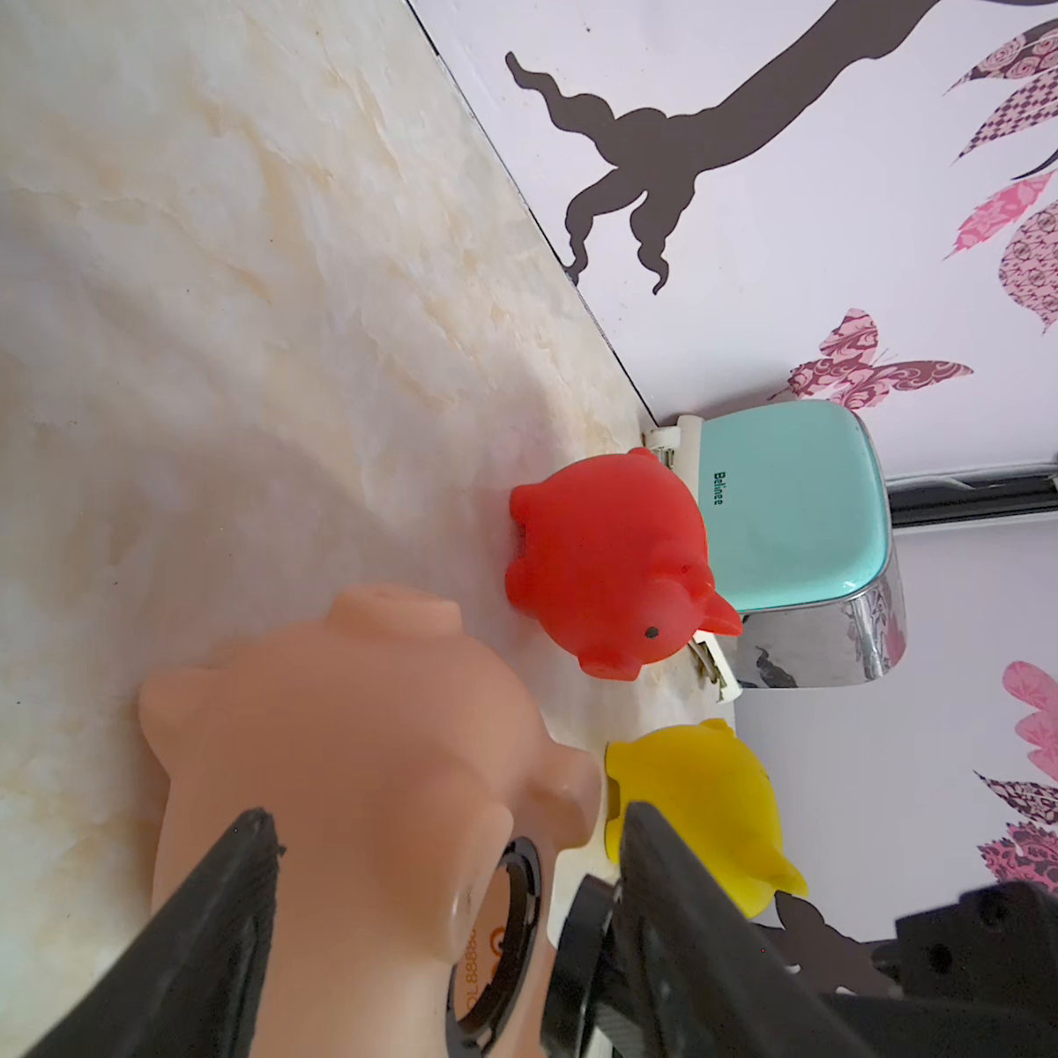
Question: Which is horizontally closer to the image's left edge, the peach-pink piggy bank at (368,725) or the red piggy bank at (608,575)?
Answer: the peach-pink piggy bank

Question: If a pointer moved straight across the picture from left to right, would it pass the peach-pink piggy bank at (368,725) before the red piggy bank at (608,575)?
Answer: yes

